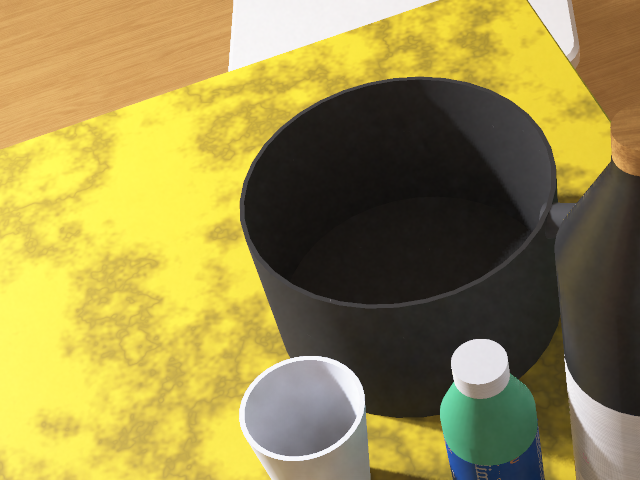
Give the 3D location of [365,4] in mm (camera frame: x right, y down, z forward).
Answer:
(59, -306, 1885)

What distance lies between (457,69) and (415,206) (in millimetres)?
152

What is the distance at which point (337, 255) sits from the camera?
102.9cm

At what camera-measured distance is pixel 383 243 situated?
3.376ft

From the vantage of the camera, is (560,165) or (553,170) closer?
(553,170)

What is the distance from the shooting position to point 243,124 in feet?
3.761

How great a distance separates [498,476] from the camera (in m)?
0.800

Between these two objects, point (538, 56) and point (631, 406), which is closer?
point (631, 406)

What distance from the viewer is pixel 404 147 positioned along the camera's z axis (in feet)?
3.340

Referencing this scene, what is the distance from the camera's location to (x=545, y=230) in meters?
0.874

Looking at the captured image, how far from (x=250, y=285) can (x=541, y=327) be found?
0.718 ft

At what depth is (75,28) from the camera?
2.732 meters

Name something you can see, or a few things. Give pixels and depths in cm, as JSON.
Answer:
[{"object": "bottle", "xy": [489, 418], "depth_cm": 77.3}]

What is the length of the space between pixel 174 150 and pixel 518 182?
29.4 cm

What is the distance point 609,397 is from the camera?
2.346 feet

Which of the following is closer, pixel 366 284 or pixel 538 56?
pixel 366 284

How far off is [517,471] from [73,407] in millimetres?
332

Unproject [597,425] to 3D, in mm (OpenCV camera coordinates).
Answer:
(142, 95, 742)
